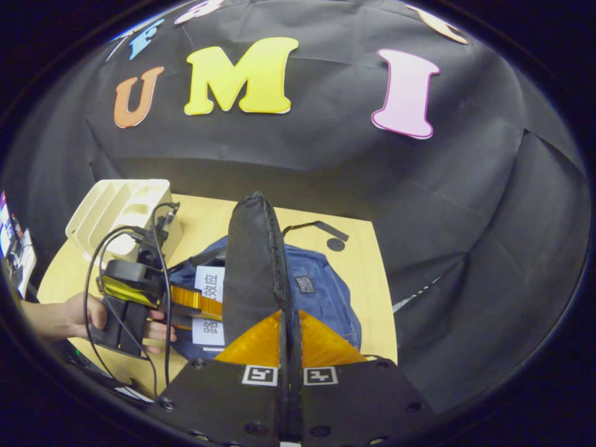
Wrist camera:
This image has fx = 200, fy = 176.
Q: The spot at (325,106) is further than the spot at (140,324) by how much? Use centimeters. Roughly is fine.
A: How much farther the spot at (325,106) is than the spot at (140,324) from the camera: 27 centimeters.
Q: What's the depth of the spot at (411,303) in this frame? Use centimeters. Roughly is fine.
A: The spot at (411,303) has a depth from the camera of 89 centimeters.
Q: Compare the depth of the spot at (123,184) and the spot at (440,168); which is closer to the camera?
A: The nearer to the camera, of the spot at (123,184) and the spot at (440,168), is the spot at (123,184).
